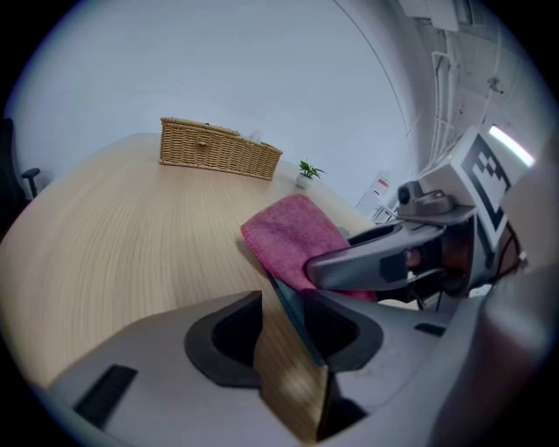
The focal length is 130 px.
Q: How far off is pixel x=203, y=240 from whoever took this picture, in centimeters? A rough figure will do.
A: Looks like 13cm.
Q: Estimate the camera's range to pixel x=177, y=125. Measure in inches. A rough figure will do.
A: That's 7in.
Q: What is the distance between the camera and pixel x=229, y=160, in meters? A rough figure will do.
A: It's about 0.29m away.
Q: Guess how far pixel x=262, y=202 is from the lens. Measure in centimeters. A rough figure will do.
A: 26cm from the camera.
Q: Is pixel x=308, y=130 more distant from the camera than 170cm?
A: no
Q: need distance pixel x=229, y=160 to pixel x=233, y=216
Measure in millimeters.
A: Approximately 188mm.
